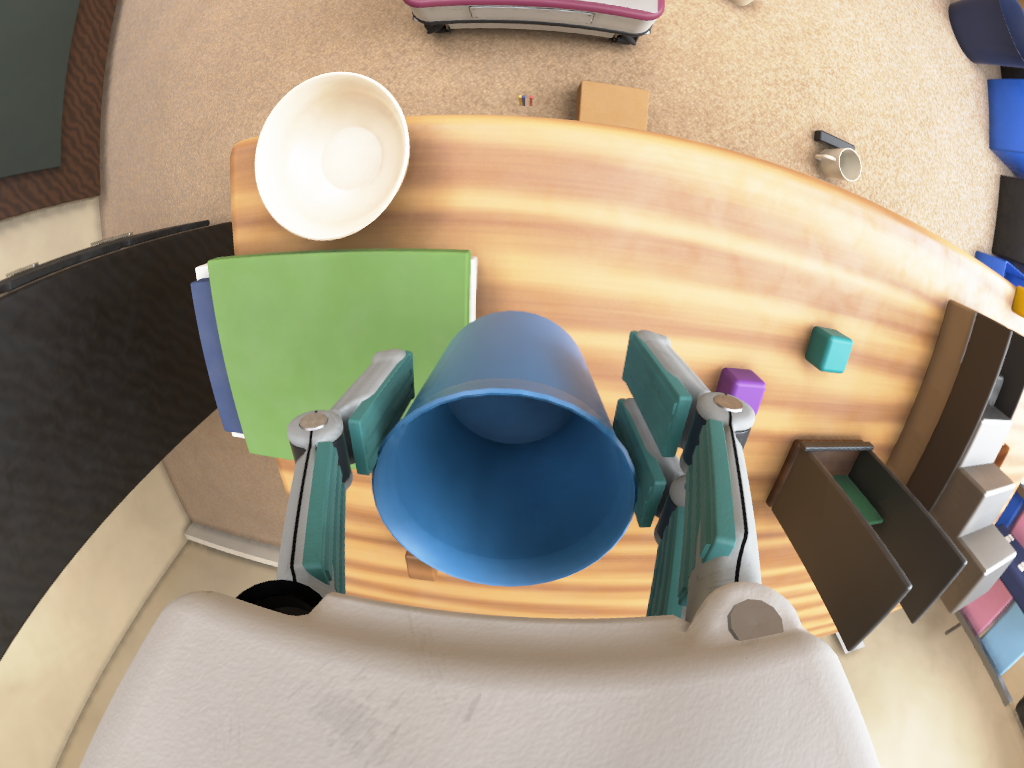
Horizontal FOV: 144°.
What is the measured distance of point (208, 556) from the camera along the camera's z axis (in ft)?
4.988

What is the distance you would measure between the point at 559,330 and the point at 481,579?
0.343ft

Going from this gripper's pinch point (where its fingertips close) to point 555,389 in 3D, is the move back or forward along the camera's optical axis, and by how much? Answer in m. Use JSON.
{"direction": "back", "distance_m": 0.022}

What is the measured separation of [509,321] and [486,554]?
0.297 feet

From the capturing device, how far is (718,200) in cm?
26.4

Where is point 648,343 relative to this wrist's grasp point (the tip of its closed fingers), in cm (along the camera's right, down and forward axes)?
(4.1, -1.8, -0.9)

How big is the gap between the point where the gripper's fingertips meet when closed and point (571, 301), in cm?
19.5

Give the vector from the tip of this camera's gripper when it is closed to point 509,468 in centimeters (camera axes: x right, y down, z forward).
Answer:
(-0.2, 3.4, 5.7)

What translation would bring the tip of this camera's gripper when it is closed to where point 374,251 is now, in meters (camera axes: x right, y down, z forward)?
(-0.090, -0.091, 0.114)

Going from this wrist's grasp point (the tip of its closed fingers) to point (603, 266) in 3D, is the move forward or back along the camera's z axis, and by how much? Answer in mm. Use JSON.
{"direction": "forward", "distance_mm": 163}

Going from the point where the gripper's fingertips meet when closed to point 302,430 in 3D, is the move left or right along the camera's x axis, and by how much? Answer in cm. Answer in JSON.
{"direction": "left", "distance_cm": 5.2}

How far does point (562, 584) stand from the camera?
46.1 cm

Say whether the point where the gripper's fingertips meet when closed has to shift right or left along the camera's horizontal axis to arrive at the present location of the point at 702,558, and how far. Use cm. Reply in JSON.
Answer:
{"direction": "right", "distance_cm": 2.8}

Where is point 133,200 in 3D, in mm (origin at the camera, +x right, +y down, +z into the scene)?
(-1355, -657, 903)

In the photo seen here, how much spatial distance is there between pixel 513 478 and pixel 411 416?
3.54 inches

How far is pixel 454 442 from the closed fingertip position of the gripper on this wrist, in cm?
6.5

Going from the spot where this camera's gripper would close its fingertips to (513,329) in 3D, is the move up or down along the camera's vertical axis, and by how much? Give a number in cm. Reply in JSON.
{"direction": "up", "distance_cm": 2.6}

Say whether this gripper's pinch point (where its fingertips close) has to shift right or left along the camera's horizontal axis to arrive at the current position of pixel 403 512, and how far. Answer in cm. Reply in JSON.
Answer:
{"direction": "left", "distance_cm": 3.8}

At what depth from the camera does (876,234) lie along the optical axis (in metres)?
0.257

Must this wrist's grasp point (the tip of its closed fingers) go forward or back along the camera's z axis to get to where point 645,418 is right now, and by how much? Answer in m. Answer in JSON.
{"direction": "back", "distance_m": 0.018}
